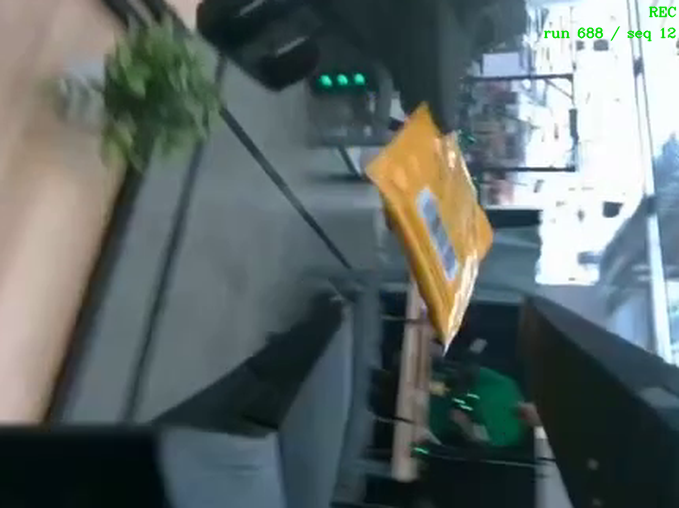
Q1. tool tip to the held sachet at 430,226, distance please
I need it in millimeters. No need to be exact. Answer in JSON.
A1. {"estimate_mm": 70}

